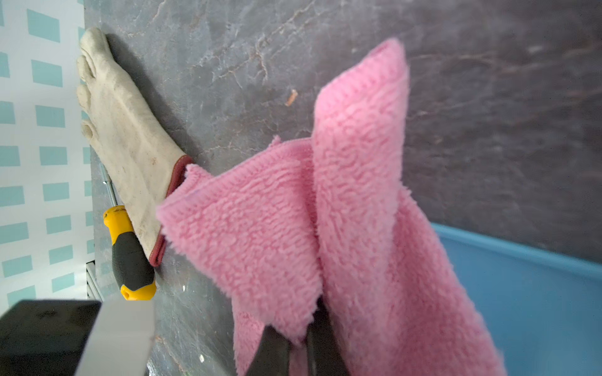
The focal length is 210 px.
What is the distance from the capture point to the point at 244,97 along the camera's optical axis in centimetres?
12.8

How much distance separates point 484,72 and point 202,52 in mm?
160

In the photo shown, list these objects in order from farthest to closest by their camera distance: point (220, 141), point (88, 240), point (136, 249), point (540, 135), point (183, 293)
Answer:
1. point (88, 240)
2. point (136, 249)
3. point (183, 293)
4. point (220, 141)
5. point (540, 135)

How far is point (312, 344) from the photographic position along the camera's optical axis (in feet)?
0.21

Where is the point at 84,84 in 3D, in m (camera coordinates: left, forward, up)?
(0.282, 0.278, 0.124)

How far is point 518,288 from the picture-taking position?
67mm

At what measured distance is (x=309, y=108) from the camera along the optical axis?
0.339ft

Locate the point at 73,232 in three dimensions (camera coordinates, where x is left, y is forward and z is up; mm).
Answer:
(450, 423, -91)

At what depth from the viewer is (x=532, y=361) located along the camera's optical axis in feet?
0.22

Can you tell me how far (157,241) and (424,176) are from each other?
8.90 inches

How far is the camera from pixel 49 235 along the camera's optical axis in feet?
1.30

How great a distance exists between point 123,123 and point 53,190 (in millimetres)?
327

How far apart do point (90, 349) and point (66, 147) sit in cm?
47.9

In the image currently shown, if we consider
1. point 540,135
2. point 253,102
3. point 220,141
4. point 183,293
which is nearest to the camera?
point 540,135

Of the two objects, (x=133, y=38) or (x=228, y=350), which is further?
(x=133, y=38)

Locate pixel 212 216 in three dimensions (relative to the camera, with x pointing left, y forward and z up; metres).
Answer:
(0.028, 0.069, -0.010)

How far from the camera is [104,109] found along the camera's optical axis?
23.4 cm

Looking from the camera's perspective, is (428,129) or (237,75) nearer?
(428,129)

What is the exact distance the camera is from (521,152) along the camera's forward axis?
6.4cm

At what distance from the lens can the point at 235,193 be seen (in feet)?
0.24

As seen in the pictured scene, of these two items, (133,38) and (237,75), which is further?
(133,38)

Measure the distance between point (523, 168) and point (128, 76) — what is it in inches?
11.86
